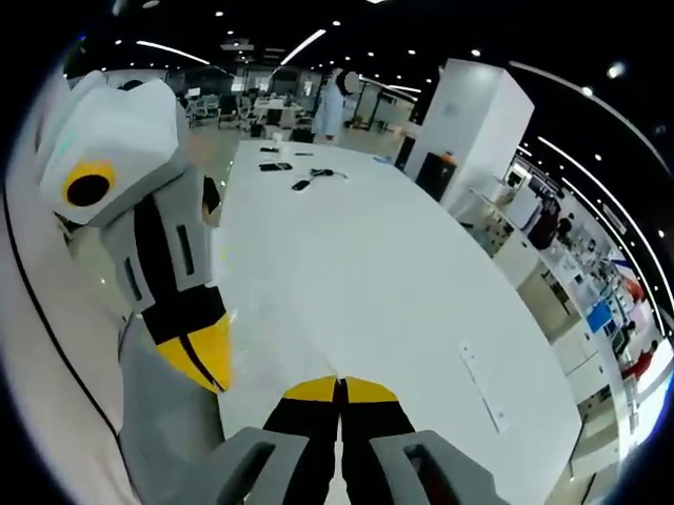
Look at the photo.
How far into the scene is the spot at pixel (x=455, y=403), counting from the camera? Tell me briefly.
The spot at pixel (x=455, y=403) sits about 15.5 in away.

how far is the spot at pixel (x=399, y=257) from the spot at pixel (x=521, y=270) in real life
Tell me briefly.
Around 78.2 in, point to point.

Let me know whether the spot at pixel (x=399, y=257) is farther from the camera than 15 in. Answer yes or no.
yes

